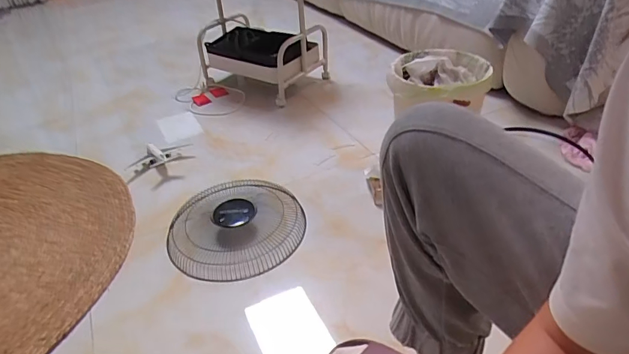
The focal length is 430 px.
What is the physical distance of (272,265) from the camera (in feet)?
3.001

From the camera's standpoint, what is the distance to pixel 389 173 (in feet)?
1.548

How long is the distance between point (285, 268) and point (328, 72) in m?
0.993

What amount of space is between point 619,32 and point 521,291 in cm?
100.1

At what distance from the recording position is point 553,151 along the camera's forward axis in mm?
1199

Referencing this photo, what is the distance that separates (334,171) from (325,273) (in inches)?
14.16

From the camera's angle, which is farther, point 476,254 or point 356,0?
point 356,0

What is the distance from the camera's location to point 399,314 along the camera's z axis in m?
0.567

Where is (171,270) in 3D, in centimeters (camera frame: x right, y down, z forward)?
(-30.9, 20.2, 93.1)

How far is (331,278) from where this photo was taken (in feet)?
2.884

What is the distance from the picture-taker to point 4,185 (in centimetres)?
122.6

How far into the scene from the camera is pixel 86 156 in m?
1.399

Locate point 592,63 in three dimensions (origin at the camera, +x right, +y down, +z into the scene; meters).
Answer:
(0.697, -0.284, 1.078)

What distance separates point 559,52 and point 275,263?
0.923 metres

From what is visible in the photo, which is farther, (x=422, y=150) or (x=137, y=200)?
(x=137, y=200)

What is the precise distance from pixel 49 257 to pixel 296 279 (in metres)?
0.583

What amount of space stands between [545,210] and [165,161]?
41.60 inches

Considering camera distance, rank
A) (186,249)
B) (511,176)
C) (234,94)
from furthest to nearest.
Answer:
(234,94) → (186,249) → (511,176)

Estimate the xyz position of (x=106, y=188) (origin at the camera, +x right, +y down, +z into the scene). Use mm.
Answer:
(-573, 32, 1182)

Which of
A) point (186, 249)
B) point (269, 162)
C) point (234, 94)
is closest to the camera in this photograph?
point (186, 249)

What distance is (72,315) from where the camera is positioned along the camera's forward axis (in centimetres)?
85.7

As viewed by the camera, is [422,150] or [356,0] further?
[356,0]

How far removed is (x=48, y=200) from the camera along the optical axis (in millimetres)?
1149
